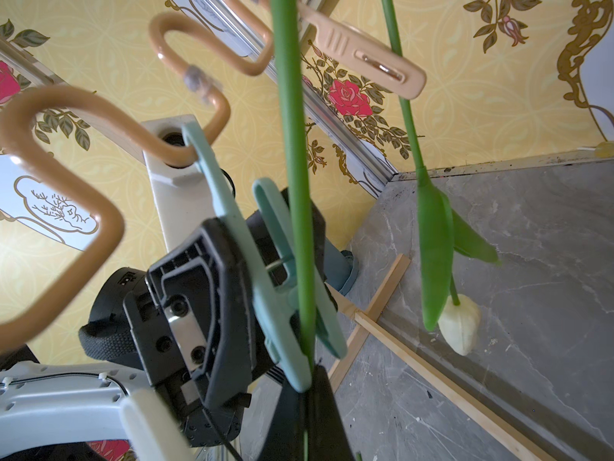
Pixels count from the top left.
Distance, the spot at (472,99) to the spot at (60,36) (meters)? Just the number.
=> 0.803
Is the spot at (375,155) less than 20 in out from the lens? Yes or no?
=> No
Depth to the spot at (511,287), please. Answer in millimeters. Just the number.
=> 330
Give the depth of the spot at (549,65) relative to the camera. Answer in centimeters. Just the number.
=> 32.9
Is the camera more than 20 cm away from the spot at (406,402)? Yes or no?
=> Yes
